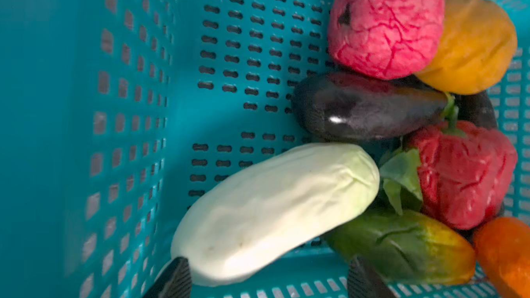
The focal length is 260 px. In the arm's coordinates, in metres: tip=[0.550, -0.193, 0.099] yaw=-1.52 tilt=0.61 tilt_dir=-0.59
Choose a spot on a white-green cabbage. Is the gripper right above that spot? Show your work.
White-green cabbage: at (277, 213)
Going straight down, the gripper lands at: (237, 237)
Error right in the image ≈ 0.021 m
Error up in the image ≈ 0.008 m
Image right, in the arm's axes = (cos(yaw), sin(yaw)) = (cos(-1.52), sin(-1.52)) = (0.051, -0.999)
Image up, in the arm's axes = (-sin(yaw), cos(yaw)) = (0.999, 0.051)
Move = error right × image right + error up × image up = 0.021 × (0.051, -0.999) + 0.008 × (0.999, 0.051) = (0.009, -0.021) m
New position = tip + move = (0.550, -0.193) + (0.009, -0.021) = (0.559, -0.214) m
Distance to move = √(0.009² + (-0.021)²) = 0.023 m
Lined up (within 0.02 m)? 0.023 ≥ 0.02, so no
